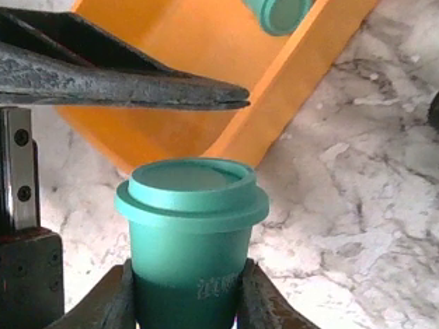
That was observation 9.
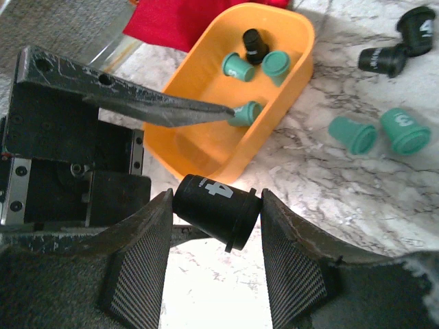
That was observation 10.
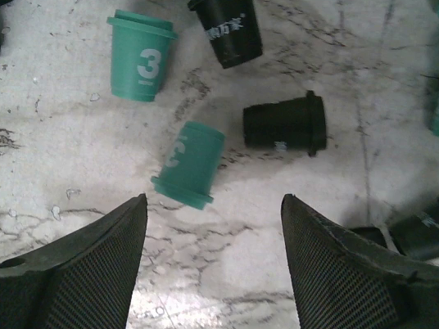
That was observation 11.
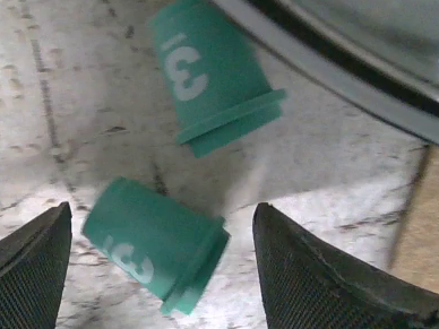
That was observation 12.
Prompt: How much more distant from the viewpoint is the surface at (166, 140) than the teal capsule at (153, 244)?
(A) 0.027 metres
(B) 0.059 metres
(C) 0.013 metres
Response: A

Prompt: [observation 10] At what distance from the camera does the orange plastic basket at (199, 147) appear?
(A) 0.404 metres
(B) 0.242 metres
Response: A

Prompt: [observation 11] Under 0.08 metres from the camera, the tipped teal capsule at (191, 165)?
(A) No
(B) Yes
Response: A

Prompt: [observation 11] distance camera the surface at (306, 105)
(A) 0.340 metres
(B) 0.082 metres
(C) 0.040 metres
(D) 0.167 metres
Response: D

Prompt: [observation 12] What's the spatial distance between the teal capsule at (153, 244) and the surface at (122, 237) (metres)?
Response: 0.011 metres

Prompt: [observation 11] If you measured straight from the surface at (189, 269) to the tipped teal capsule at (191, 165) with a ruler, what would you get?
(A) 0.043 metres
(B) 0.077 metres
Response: B

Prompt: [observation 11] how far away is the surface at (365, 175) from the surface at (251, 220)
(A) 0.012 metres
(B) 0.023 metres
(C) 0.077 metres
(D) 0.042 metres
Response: C

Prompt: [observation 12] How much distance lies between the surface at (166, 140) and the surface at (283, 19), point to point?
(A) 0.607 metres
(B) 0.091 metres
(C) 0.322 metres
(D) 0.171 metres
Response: B

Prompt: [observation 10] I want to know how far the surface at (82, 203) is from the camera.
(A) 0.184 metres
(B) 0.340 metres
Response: A

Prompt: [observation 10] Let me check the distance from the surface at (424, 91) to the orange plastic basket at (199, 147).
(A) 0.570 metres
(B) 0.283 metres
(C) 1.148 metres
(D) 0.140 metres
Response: B

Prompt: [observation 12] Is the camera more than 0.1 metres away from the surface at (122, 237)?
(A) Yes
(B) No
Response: A

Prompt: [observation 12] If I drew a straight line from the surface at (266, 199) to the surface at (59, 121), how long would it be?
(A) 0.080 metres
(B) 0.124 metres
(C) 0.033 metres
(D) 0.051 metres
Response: A

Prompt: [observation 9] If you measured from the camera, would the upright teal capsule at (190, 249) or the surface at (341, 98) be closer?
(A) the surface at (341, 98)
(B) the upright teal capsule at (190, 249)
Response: B

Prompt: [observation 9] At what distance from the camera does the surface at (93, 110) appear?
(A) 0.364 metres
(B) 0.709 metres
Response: A

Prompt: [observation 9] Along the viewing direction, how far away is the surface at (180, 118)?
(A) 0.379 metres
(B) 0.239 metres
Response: A

